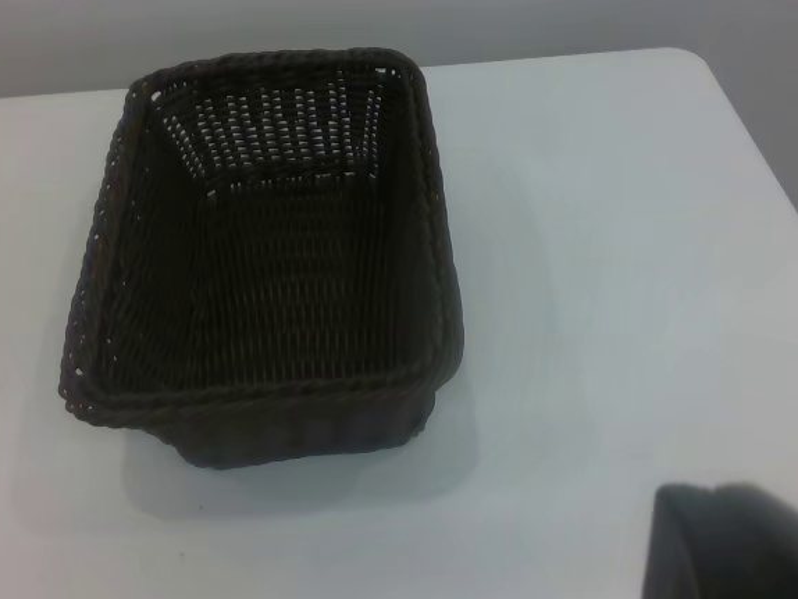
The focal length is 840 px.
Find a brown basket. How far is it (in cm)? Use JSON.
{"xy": [264, 314], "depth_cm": 53.7}
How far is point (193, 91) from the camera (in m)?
0.583
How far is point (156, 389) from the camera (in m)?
0.471
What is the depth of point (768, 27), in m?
0.798
